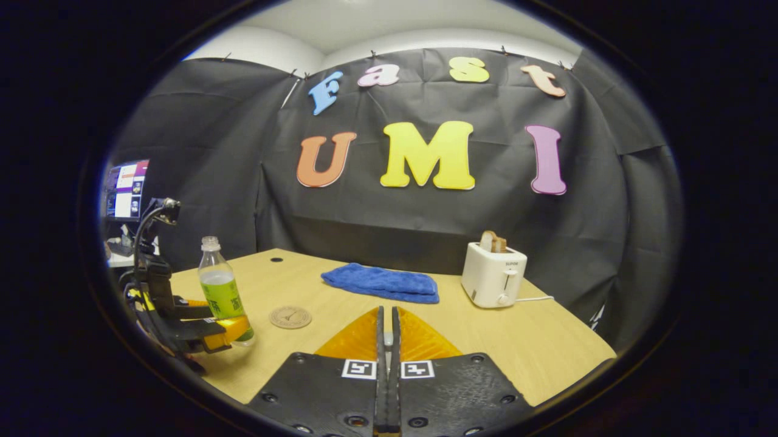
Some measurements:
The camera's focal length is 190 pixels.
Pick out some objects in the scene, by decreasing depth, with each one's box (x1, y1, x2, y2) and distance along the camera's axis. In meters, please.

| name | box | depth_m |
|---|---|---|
| orange letter | [297, 132, 357, 188] | 0.825 |
| blue letter | [309, 71, 343, 115] | 0.814 |
| yellow letter | [380, 121, 475, 190] | 0.634 |
| blue towel | [322, 263, 439, 303] | 0.575 |
| white toaster | [461, 242, 528, 308] | 0.408 |
| round wooden coaster | [270, 306, 312, 329] | 0.324 |

